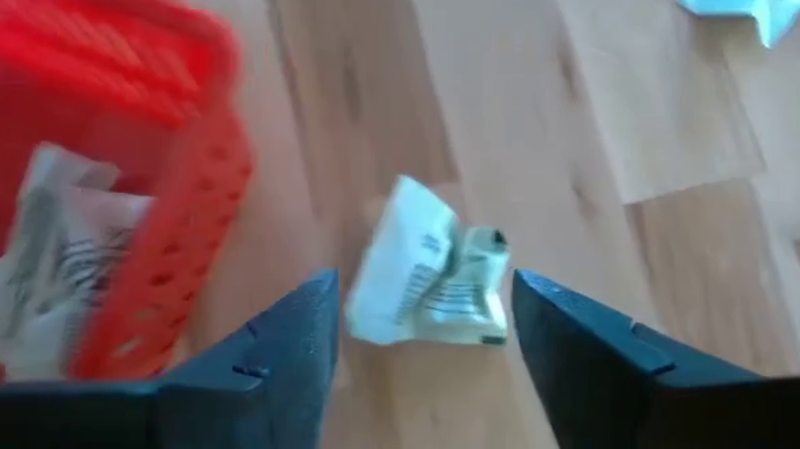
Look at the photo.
Question: Does the ray from the fingers go within 50 millimetres of the basket at [93, 66]?
Answer: no

Question: In the end effector frame, what up/down move lines me up with the stray sachet at [424, 297] (mm)? A rough figure will do.
Answer: 4 down

Question: Camera-to-basket at [93, 66] range (mm)? A rough figure will do. Number only.
Answer: 108

